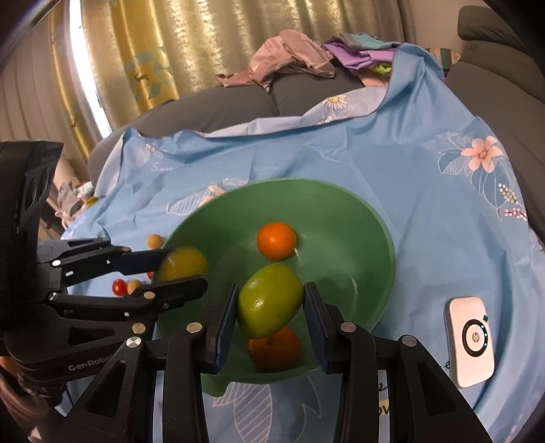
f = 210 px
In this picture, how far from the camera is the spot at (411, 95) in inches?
around 14.8 inches

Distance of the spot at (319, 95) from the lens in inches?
around 19.1 inches

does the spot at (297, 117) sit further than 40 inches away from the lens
no

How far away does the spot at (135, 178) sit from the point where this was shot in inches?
around 21.1 inches

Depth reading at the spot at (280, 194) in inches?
around 9.5 inches

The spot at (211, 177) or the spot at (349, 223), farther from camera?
the spot at (211, 177)

